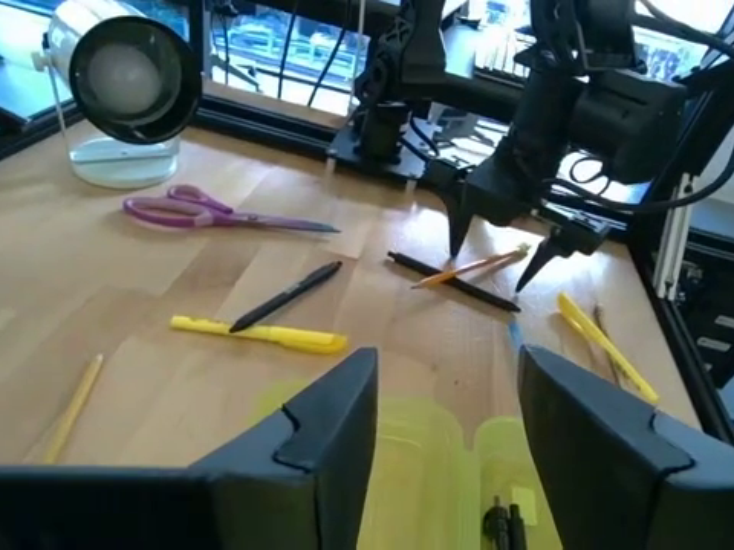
<question>Work out whether the surface at 581,118 or the surface at 669,489 is the more distant one.</question>
<answer>The surface at 581,118</answer>
<question>Camera-to-surface at 705,329 range?</question>
<answer>About 26.5 inches</answer>
<question>Which is more close to camera, the surface at 101,156 or the surface at 112,281?</question>
<answer>The surface at 112,281</answer>
<question>How much distance separates the camera from the surface at 201,121?</question>
<answer>About 26.8 inches</answer>
<question>Estimate the camera's range to the surface at 274,365.</question>
<answer>About 15.0 inches</answer>
